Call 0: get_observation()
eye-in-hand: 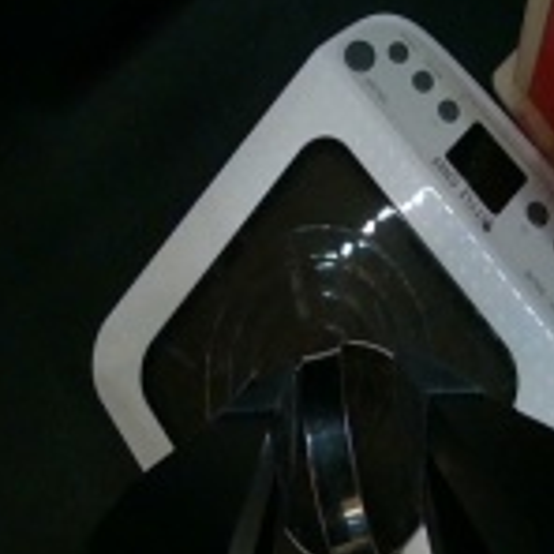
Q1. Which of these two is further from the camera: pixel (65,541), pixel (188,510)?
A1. pixel (65,541)

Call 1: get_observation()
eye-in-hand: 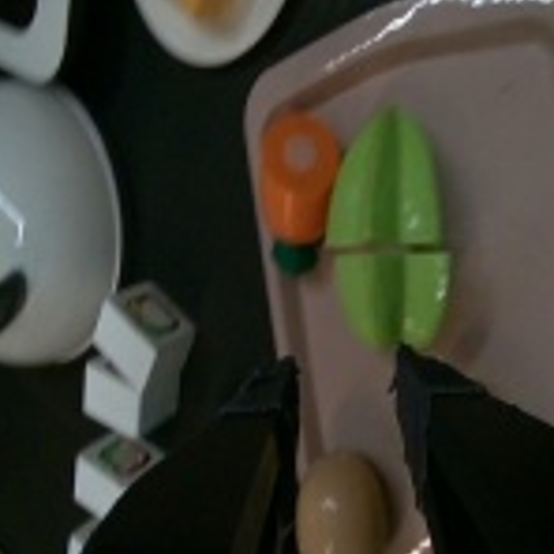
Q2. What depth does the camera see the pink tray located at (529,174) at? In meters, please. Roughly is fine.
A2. ~0.24 m

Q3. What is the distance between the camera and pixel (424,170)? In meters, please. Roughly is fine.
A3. ~0.23 m

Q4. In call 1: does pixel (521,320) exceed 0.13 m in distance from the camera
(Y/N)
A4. Y

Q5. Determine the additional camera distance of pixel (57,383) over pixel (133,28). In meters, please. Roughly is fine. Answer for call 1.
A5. ~0.07 m

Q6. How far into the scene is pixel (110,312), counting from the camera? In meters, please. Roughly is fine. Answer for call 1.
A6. ~0.31 m

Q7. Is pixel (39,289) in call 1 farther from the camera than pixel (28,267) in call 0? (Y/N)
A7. N

